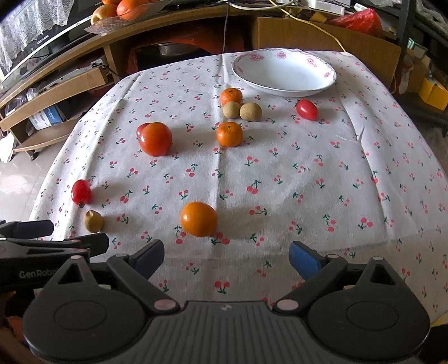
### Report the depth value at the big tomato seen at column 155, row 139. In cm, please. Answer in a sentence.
The z-distance from the camera to the big tomato seen at column 155, row 139 is 22.9 cm.

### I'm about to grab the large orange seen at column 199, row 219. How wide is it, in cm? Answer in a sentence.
The breadth of the large orange seen at column 199, row 219 is about 3.3 cm.

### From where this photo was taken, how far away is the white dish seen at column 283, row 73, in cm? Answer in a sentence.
In this image, the depth of the white dish seen at column 283, row 73 is roughly 32.7 cm.

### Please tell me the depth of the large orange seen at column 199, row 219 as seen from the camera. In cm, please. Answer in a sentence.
The depth of the large orange seen at column 199, row 219 is 17.7 cm.

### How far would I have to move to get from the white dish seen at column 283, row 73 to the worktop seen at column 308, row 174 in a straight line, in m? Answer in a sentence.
The white dish seen at column 283, row 73 and the worktop seen at column 308, row 174 sit about 0.229 m from each other.

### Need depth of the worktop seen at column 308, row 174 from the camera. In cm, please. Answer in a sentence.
The z-distance from the camera to the worktop seen at column 308, row 174 is 21.7 cm.

